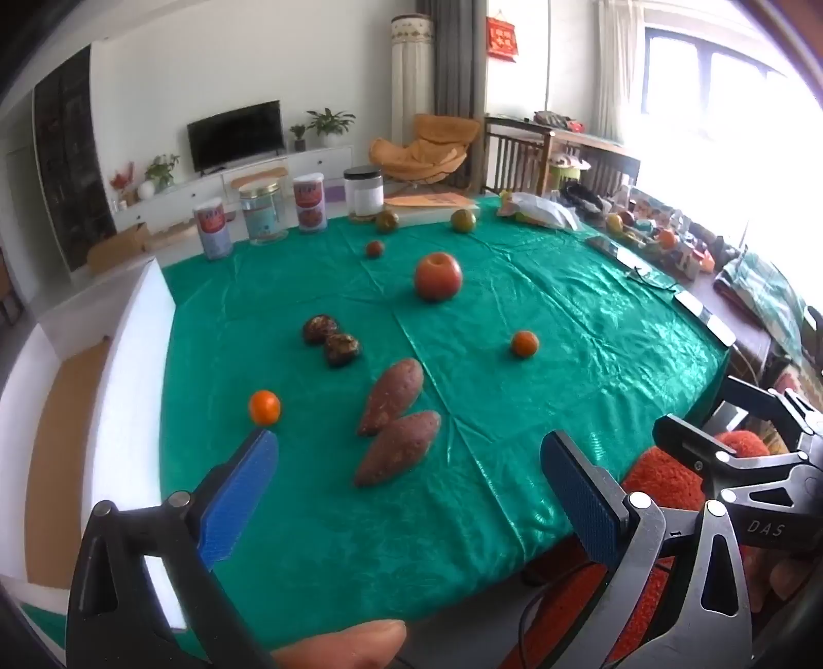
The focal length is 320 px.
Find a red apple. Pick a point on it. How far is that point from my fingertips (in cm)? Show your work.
Where the fingertips would meet: pixel (406, 423), depth ≈ 13.1 cm
Red apple: pixel (438, 275), depth ≈ 40.1 cm
Ahead = object depth − fingertip depth = 40.1 − 13.1 = 27.0 cm
Right of the fingertips ≈ 4.0 cm
Down from the fingertips ≈ -11.9 cm
Straight-line distance = √(ahead² + right² + down²) = √(27.0² + 4.0² + (-11.9)²) = 29.8 cm
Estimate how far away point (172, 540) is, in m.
0.047
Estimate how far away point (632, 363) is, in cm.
34.2
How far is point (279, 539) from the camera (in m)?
0.203
